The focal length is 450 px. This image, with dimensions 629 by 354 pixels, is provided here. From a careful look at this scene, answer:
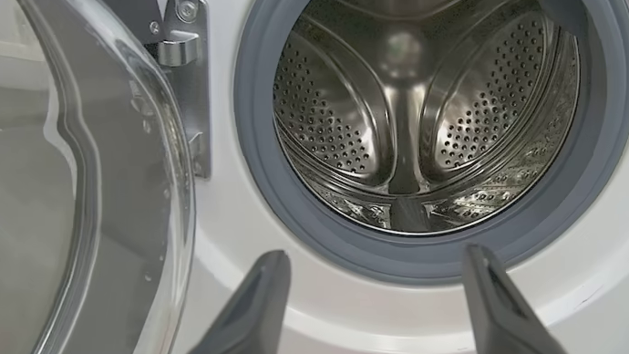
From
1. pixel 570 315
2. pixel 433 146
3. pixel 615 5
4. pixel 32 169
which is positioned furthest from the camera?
pixel 433 146

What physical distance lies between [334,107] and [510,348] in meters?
0.59

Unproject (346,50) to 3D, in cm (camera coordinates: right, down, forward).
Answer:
(4.4, -17.1, 60.4)

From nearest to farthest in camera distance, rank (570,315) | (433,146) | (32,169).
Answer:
(32,169)
(570,315)
(433,146)

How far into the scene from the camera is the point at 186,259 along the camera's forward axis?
8.64 inches

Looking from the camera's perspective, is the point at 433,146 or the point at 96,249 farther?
the point at 433,146

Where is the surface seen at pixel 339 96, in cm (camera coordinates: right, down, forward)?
(3.6, -11.5, 64.0)

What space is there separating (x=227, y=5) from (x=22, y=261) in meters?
0.19

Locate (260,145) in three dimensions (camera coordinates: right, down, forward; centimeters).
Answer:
(-4.1, -2.4, 35.7)

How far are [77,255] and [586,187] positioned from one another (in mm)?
369

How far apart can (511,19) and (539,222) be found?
0.32 meters

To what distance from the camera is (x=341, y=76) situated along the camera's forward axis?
62.2cm

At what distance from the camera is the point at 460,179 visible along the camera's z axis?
2.164 ft

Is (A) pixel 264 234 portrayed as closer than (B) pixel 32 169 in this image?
No

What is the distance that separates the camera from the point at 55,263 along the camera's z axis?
243mm

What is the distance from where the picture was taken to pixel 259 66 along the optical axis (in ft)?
1.07

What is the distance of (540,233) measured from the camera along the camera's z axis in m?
0.38

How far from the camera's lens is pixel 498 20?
0.56 meters

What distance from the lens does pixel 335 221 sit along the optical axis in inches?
16.57

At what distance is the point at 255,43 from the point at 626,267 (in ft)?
1.22

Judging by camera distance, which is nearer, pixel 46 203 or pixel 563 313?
pixel 46 203

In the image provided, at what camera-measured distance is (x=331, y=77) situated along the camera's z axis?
0.62 metres

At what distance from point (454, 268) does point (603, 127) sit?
0.584 ft
